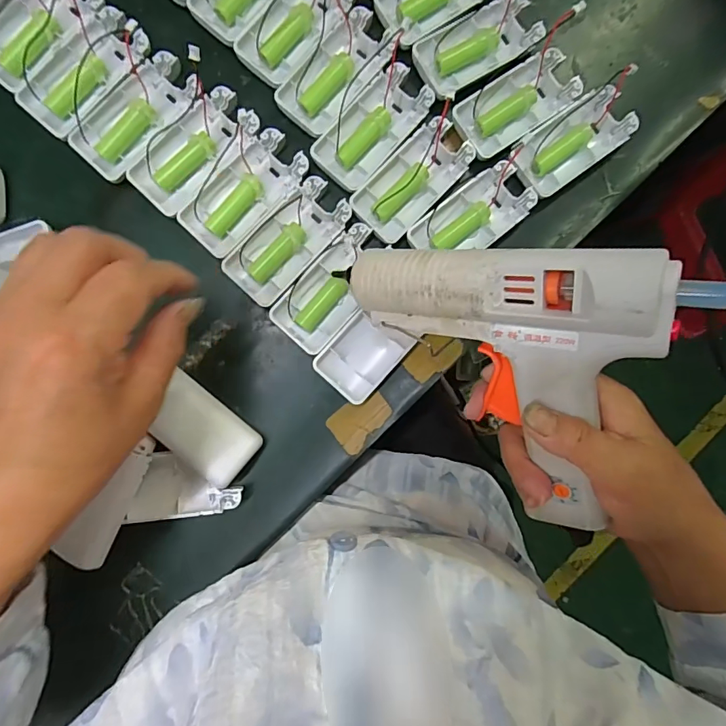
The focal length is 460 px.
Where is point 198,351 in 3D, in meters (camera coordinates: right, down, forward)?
(-0.119, -0.008, 0.330)

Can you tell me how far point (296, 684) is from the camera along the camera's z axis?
17.7 cm

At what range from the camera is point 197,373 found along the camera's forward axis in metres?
0.329

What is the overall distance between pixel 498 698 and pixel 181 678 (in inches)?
5.12

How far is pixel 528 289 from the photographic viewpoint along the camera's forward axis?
0.230 metres

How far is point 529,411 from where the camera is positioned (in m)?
0.244

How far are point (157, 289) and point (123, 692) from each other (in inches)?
6.78

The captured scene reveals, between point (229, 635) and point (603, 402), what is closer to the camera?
point (229, 635)

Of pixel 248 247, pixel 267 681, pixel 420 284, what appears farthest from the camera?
pixel 248 247

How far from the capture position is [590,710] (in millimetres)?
198

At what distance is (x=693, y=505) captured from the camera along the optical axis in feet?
0.779

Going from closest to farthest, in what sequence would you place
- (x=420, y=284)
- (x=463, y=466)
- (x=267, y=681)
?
(x=267, y=681), (x=420, y=284), (x=463, y=466)

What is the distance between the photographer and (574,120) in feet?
1.111

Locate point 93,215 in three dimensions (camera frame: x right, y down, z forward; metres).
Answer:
(-0.196, -0.107, 0.335)

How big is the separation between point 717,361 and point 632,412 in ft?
3.502

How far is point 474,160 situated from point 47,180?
12.04 inches

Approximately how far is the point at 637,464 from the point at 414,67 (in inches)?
11.88

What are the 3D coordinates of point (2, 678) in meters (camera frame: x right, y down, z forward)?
(-0.179, 0.157, 0.228)

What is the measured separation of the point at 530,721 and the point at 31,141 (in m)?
0.442

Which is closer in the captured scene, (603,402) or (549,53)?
(603,402)

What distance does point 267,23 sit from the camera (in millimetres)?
324

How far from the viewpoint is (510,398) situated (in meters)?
0.270

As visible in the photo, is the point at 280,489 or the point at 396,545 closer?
the point at 396,545
